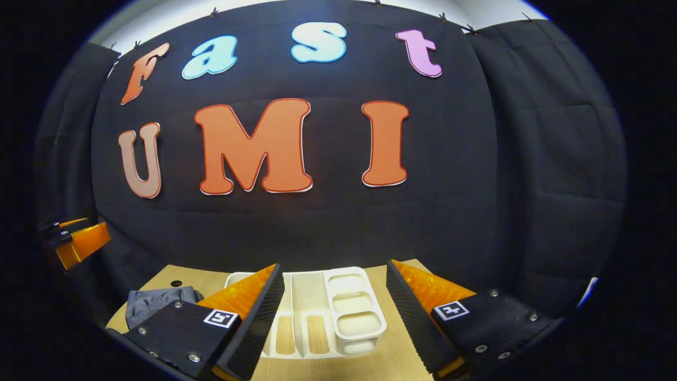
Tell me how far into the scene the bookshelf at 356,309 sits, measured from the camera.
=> Depth: 37.4 centimeters.
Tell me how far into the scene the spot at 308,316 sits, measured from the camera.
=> Depth: 48.6 centimeters.
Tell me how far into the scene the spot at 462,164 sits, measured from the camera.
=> Depth: 66.4 centimeters.
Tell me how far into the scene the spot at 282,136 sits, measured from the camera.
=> Depth: 53.6 centimeters.
